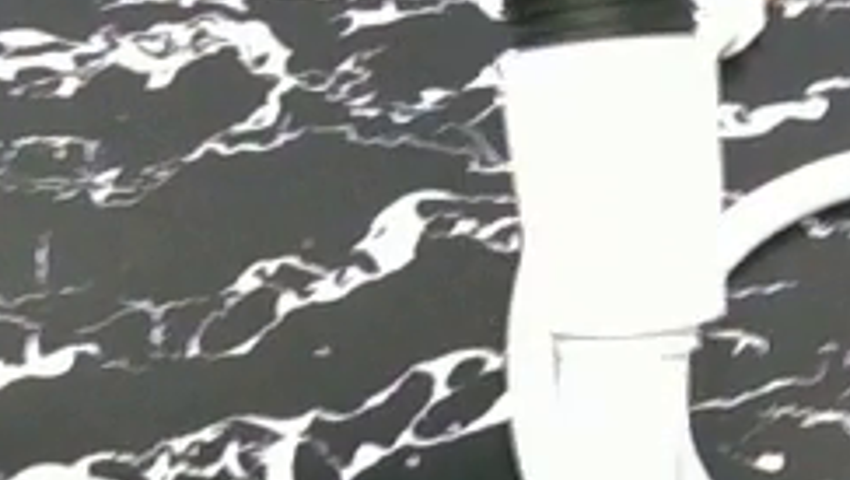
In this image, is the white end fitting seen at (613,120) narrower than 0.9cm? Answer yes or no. No
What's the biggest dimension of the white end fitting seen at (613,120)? Around 2.9cm
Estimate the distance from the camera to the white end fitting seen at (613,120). Around 13.2cm
